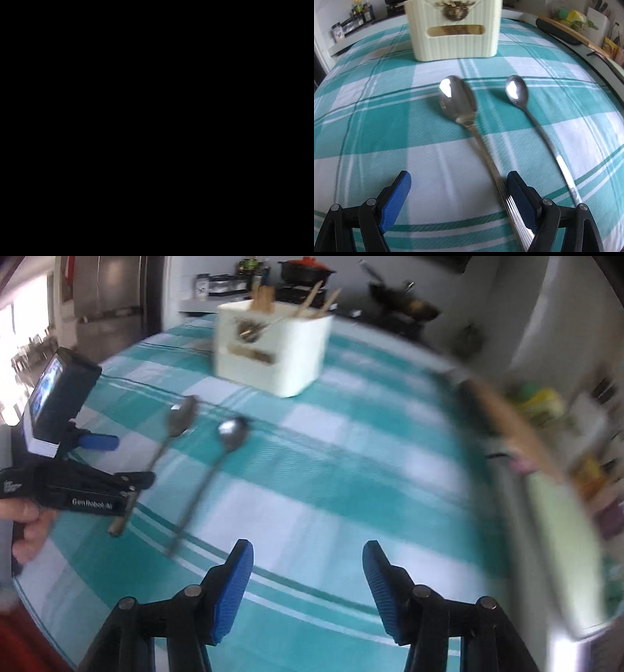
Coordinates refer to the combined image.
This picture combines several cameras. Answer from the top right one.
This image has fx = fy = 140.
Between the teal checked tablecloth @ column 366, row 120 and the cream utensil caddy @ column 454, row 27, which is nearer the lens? The teal checked tablecloth.
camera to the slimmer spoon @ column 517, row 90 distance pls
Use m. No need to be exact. Around 0.17 meters.
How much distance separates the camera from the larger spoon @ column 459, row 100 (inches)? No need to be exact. Around 6 inches.
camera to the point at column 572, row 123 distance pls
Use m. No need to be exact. Around 0.16 meters.
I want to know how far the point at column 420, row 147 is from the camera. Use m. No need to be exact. Around 0.13 meters.
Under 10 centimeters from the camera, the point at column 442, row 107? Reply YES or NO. NO.
